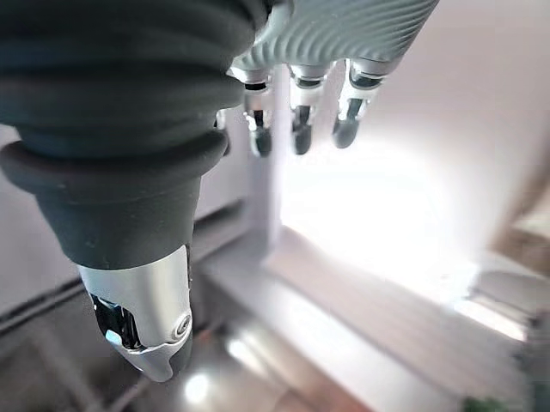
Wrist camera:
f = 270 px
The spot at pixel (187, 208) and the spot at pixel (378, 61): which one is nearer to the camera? the spot at pixel (187, 208)
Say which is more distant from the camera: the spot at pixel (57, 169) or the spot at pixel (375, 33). the spot at pixel (375, 33)
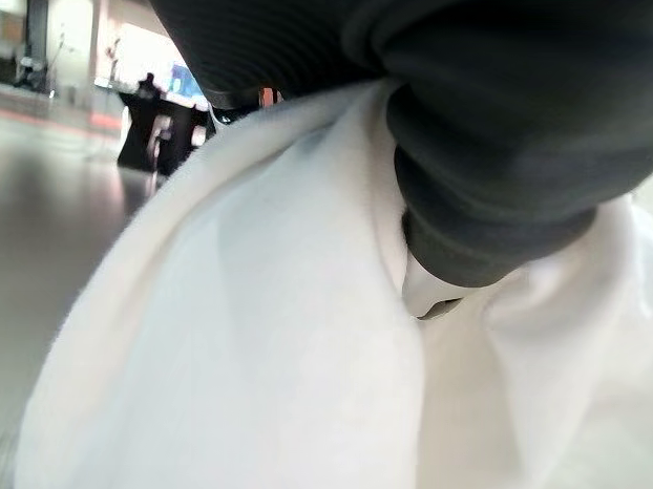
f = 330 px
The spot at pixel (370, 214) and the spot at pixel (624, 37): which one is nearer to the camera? the spot at pixel (624, 37)
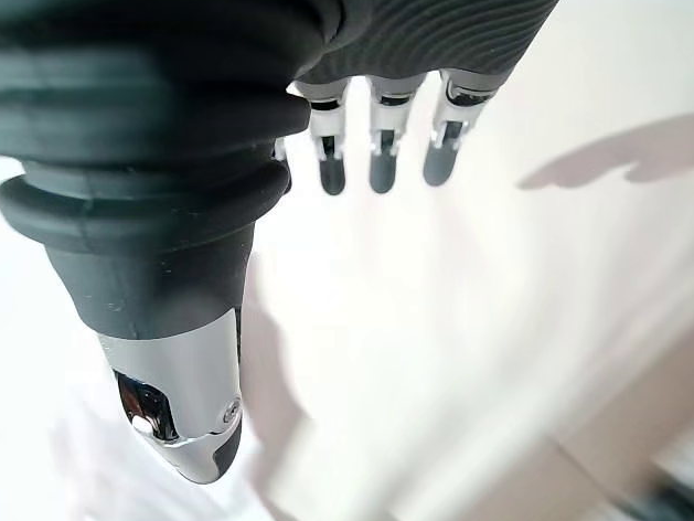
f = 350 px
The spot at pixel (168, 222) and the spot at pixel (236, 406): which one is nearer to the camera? the spot at pixel (168, 222)
